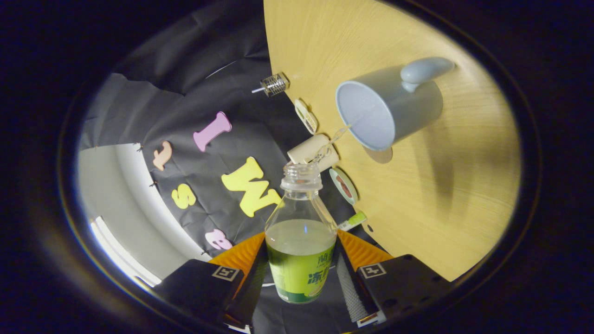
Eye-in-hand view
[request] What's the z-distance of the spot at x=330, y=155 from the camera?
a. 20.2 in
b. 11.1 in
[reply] a
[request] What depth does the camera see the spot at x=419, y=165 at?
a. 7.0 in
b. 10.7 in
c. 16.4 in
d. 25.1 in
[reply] a
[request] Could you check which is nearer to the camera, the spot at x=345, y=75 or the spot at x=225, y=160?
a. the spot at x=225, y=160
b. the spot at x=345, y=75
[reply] b
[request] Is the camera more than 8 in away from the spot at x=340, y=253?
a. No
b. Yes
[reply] a
